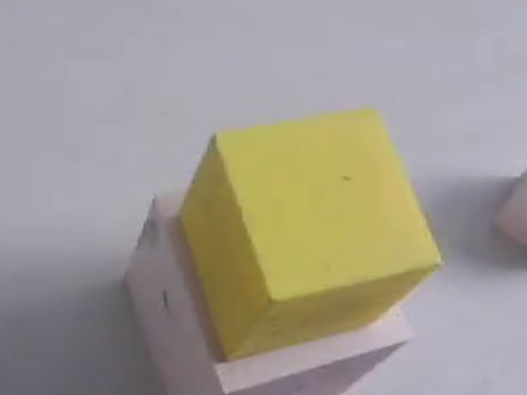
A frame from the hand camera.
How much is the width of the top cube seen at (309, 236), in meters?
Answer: 0.080m
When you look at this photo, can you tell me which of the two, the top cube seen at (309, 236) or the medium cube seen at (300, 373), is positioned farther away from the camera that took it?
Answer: the medium cube
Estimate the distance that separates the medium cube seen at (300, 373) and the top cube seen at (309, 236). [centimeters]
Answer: 7.0cm
